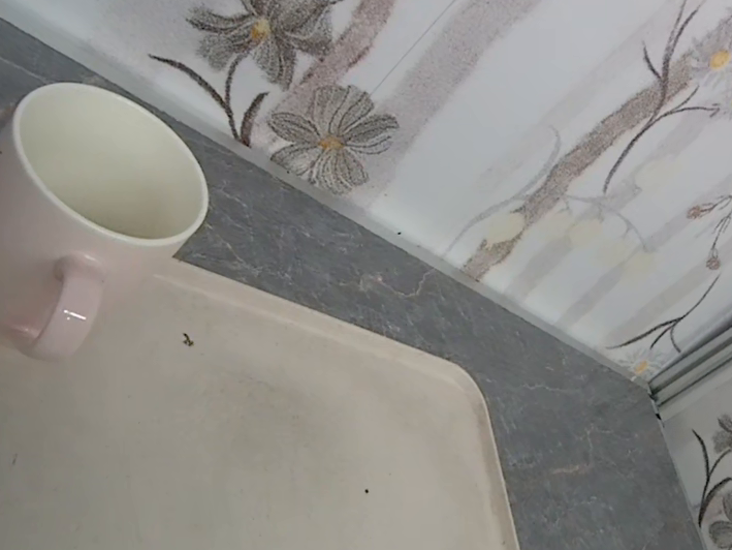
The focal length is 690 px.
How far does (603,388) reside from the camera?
76.2 cm

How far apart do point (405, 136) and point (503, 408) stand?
0.792ft

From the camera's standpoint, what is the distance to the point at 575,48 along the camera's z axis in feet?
1.856

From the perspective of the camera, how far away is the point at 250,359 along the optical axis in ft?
1.477

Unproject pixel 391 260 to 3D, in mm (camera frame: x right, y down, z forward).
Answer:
(29, -13, 614)

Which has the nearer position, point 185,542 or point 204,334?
point 185,542

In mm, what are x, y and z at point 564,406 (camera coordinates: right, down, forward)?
(203, 125, 677)

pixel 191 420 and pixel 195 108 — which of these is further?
pixel 195 108

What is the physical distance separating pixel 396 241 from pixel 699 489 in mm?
505

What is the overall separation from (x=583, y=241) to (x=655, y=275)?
0.122 metres

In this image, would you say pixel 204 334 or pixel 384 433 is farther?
pixel 384 433

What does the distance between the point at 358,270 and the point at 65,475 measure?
0.276m

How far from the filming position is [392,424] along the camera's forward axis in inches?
19.55

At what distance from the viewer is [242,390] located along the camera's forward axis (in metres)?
0.433

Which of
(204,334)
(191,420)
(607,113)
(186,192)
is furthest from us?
(607,113)

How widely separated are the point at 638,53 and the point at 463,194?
0.205 meters

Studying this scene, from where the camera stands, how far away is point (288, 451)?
1.413 feet

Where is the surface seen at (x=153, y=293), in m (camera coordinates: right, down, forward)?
(-0.114, 0.009, 0.432)

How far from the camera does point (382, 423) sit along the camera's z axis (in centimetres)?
49.1

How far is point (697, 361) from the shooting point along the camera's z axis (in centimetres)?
85.8

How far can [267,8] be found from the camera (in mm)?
533

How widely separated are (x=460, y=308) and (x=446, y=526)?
8.56 inches

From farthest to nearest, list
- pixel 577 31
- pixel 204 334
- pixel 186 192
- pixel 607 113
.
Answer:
pixel 607 113
pixel 577 31
pixel 204 334
pixel 186 192
